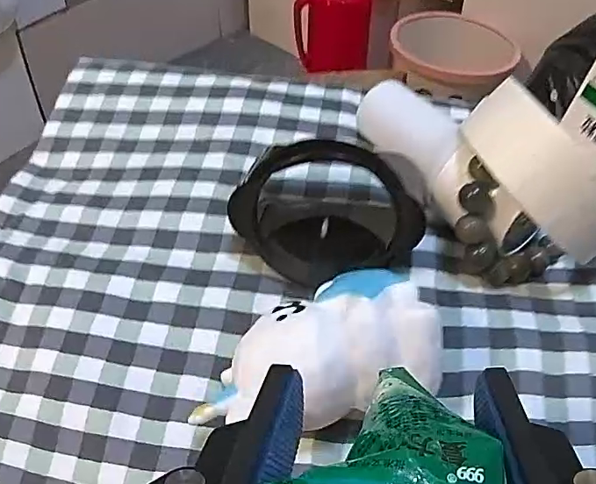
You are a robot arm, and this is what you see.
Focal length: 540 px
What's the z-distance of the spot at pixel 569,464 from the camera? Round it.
8 cm
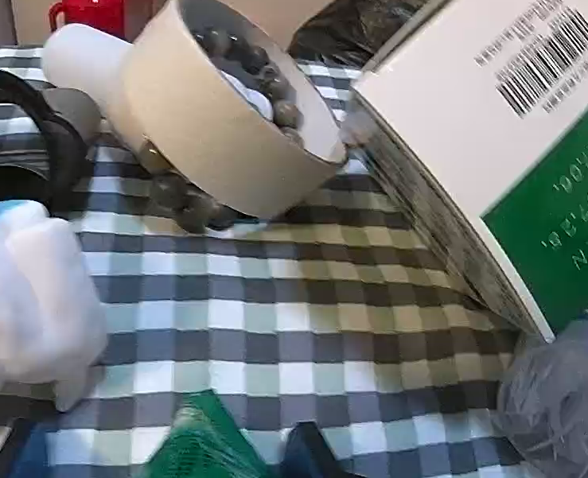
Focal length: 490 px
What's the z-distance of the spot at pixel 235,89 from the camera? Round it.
13 cm
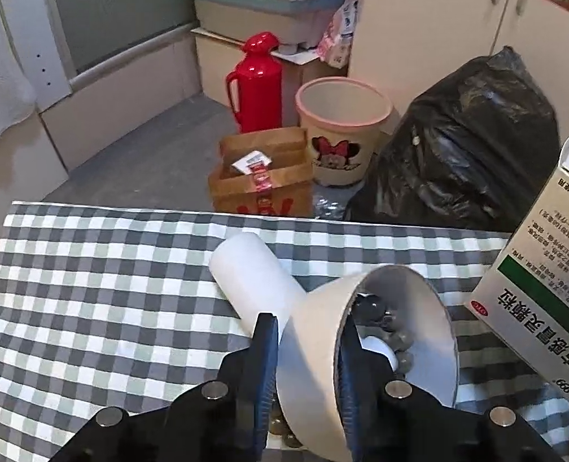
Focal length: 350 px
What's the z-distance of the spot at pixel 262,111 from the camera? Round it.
86 cm
